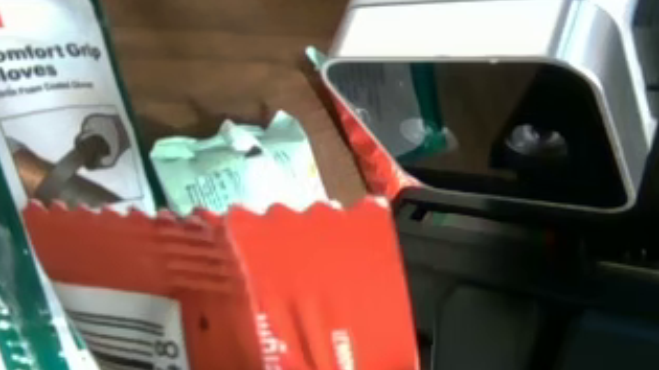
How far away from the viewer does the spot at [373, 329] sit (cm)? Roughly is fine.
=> 6 cm
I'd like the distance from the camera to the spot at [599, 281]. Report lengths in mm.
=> 125 mm
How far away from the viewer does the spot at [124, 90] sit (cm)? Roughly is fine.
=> 28 cm
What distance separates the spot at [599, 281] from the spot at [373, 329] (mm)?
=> 80 mm
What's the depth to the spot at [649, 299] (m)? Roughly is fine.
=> 0.12 m
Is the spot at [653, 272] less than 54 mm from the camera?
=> no
